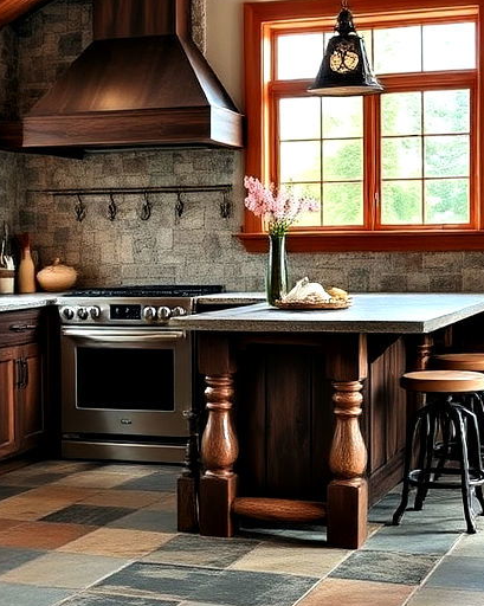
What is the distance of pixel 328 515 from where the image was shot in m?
4.90

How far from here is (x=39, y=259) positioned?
8.00 metres

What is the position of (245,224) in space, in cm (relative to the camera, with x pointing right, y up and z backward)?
(2, 47, -764)

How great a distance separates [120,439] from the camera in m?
7.04

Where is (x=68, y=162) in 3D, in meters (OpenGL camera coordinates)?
(-1.09, 0.88, -7.98)

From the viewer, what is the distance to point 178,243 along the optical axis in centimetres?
776

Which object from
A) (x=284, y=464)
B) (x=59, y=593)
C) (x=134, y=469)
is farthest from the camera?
(x=134, y=469)

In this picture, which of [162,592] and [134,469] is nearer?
[162,592]

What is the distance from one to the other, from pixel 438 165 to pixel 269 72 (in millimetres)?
1163

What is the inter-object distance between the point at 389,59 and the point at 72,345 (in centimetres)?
248

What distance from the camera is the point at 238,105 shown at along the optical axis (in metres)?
7.65

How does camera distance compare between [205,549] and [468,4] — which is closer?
[205,549]

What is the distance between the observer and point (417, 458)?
658 cm

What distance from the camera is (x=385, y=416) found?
568 centimetres

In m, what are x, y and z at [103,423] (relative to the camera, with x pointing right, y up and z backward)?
(-0.78, -0.67, -7.03)

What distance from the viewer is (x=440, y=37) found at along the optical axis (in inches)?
291

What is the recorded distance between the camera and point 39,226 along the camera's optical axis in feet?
26.4

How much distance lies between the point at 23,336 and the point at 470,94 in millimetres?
2891

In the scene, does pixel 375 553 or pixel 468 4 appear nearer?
pixel 375 553

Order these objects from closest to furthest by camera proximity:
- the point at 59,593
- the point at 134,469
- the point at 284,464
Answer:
the point at 59,593 → the point at 284,464 → the point at 134,469

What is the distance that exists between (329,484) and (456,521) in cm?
73

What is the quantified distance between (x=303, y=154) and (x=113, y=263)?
135 centimetres

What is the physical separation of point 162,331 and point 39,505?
4.69ft
